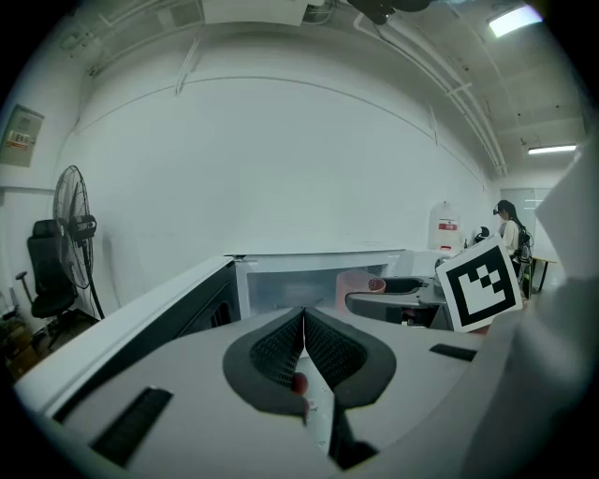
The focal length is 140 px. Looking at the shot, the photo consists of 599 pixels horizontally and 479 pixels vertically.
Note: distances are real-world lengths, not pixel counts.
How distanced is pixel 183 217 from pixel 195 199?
4.80 inches

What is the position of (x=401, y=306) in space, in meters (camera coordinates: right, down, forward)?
(0.106, 0.072, 0.123)

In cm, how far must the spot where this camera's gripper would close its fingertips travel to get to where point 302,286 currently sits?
40.8

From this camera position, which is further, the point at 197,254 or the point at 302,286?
the point at 197,254

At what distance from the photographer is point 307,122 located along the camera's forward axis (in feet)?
2.47

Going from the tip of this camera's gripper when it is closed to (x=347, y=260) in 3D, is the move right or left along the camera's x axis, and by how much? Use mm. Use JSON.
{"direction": "right", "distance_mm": 74}

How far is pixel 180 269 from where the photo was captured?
2.283 ft

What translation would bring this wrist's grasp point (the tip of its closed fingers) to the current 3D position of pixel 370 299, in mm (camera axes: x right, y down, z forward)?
(72, 16, 35)

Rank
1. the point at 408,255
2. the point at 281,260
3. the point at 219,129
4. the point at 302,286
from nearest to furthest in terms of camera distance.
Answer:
the point at 281,260
the point at 408,255
the point at 302,286
the point at 219,129

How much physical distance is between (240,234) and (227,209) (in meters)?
0.16

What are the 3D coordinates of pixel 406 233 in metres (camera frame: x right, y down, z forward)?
(0.906, -0.046, 1.042)

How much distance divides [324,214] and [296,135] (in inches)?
20.70

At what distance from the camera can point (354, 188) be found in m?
0.88

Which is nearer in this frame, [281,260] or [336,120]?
[281,260]

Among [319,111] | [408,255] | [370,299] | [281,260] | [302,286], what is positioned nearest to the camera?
[370,299]

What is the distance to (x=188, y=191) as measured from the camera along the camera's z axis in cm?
65.2

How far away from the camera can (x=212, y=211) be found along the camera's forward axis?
705 mm

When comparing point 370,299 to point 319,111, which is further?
point 319,111

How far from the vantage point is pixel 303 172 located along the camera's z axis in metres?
0.79

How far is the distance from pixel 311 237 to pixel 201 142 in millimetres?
870

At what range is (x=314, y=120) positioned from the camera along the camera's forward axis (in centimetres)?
76.1

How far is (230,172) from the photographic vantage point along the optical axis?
69.7 centimetres

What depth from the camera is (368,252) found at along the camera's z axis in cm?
24.2

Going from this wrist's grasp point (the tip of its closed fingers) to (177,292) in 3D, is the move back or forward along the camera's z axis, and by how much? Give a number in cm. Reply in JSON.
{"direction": "back", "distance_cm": 3.0}

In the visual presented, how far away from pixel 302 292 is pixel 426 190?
1497 mm

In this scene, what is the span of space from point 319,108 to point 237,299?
3.777 ft

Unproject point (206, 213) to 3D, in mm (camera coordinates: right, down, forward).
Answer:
(-523, -140, 696)
